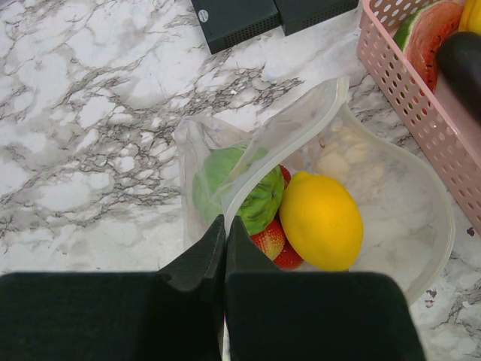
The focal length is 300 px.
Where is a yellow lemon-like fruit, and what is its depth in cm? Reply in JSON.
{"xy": [321, 221], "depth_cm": 22.8}
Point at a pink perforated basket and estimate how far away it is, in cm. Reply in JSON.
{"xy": [446, 133], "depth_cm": 27.6}
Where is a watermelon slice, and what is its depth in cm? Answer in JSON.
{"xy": [422, 34], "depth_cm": 32.8}
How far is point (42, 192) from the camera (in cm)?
41.0
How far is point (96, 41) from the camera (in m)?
0.442
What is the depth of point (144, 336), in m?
0.032
